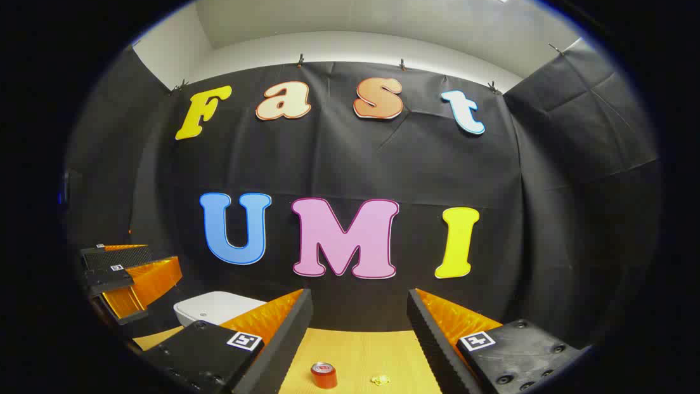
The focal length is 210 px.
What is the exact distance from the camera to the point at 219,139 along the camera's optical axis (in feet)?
2.169

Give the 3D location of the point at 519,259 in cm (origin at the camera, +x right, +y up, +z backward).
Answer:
(75.6, -30.5, -62.2)

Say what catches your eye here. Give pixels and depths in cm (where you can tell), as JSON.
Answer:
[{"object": "garbage bin", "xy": [214, 306]}, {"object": "crumpled paper", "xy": [380, 380]}, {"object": "pop can", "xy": [324, 375]}, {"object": "desktop", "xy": [357, 351], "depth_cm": 51.3}]

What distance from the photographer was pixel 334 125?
26.57 inches

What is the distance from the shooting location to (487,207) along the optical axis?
643 mm

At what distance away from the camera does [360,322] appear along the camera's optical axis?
64.2 cm

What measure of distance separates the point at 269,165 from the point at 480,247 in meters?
0.853

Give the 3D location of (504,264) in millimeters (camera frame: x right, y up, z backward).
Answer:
(653, -318, -624)

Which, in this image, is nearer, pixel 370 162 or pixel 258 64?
pixel 370 162

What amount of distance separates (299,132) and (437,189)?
0.533 metres

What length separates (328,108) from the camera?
2.256 feet

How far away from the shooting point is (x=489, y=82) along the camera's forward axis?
0.784m

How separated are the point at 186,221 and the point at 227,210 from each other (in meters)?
0.198

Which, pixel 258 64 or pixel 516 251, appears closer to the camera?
pixel 516 251

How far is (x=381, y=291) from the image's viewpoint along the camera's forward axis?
636 millimetres

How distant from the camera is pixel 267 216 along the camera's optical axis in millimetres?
653

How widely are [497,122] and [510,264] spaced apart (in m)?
0.727
